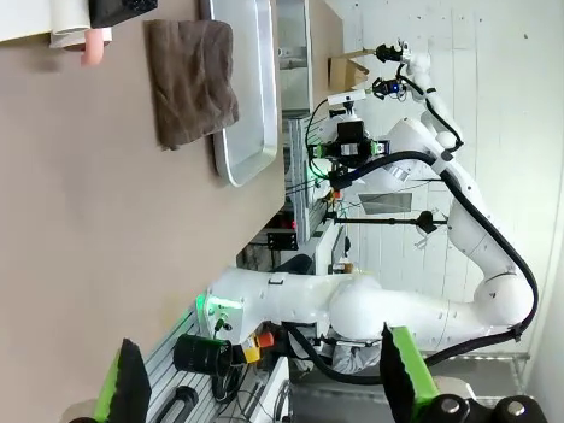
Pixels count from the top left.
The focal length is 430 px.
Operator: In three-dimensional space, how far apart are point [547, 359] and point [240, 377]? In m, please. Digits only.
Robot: 3.56
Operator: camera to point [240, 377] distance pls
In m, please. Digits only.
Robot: 1.05
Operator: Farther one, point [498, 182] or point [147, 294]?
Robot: point [498, 182]
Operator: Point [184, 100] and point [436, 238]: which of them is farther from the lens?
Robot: point [436, 238]
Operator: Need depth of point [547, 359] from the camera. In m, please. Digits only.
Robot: 3.34
